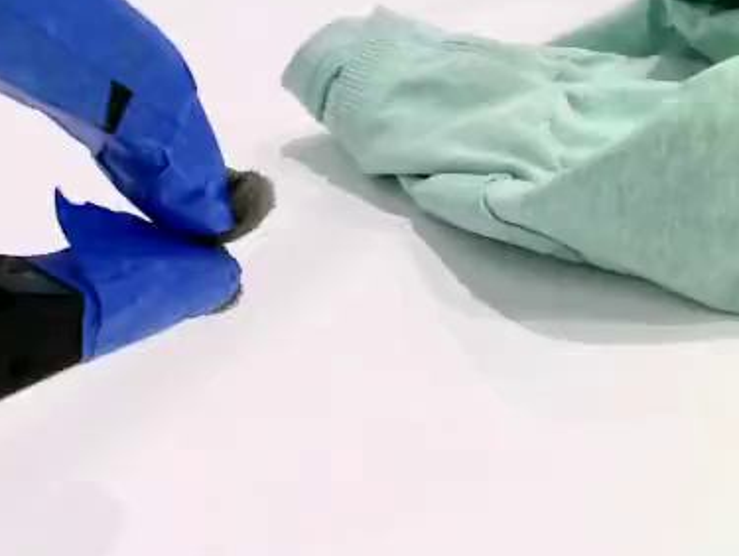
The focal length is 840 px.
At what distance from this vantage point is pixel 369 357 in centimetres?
14.7

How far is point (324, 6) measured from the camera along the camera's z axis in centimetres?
32.4

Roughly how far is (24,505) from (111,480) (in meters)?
0.016

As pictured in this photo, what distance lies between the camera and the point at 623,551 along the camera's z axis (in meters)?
0.105

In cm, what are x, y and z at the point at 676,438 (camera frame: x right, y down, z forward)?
(4.0, 2.3, 11.7)

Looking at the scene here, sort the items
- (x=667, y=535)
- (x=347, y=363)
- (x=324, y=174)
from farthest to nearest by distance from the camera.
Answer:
(x=324, y=174)
(x=347, y=363)
(x=667, y=535)

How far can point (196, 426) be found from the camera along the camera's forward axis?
0.473 feet

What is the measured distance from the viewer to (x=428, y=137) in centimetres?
18.0

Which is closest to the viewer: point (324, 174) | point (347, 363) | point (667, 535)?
point (667, 535)

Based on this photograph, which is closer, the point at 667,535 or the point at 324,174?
the point at 667,535

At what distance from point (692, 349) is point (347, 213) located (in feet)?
0.276

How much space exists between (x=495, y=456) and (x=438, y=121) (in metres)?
0.089

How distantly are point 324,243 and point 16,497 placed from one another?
0.265 ft

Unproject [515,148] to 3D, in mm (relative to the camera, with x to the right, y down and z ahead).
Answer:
(29, -28, 170)

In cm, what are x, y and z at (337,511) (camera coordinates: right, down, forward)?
(-0.5, 3.7, 12.1)

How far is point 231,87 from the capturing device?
0.279 m

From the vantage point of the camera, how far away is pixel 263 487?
129 millimetres

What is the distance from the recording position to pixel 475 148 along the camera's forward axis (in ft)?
0.570

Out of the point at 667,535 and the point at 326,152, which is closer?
the point at 667,535

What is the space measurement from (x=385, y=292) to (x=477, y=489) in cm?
5.3

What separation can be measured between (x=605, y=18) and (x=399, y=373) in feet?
0.387

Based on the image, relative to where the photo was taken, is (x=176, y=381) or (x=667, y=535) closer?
(x=667, y=535)

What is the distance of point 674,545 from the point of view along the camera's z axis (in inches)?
4.11
